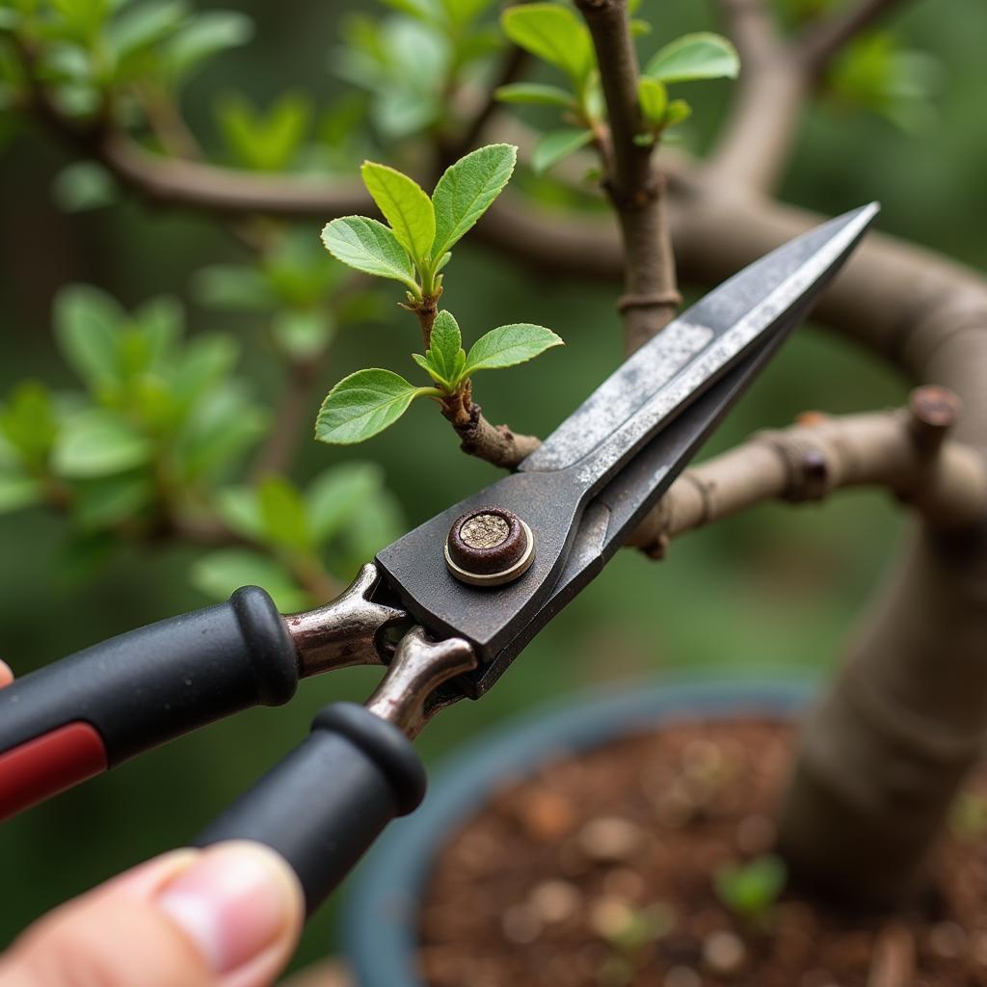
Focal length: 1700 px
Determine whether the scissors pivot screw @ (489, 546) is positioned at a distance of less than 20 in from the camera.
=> yes
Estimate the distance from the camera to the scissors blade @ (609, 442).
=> approx. 8.9 in
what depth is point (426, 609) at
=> approx. 8.3 in
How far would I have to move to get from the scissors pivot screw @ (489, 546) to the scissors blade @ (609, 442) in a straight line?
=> approx. 1.0 in
